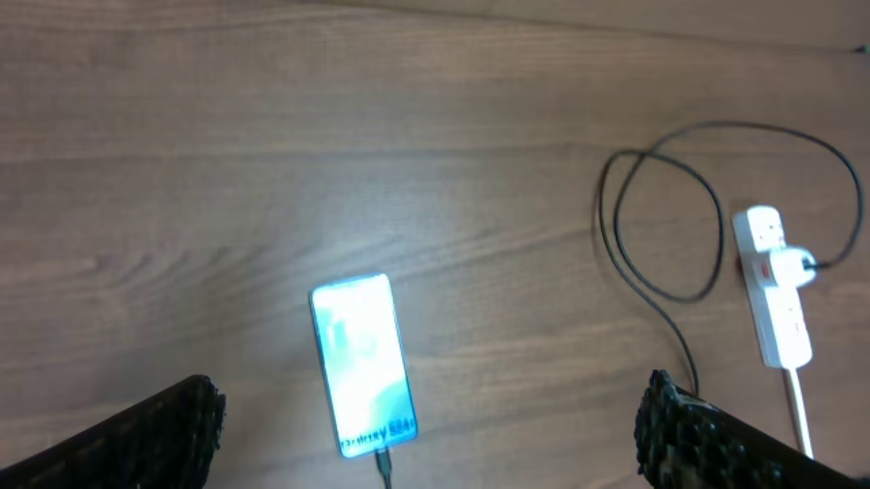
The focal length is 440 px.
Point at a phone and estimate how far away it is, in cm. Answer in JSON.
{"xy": [351, 303], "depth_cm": 42.0}
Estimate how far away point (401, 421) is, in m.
0.42
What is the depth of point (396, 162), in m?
0.46
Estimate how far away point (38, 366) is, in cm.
34.9
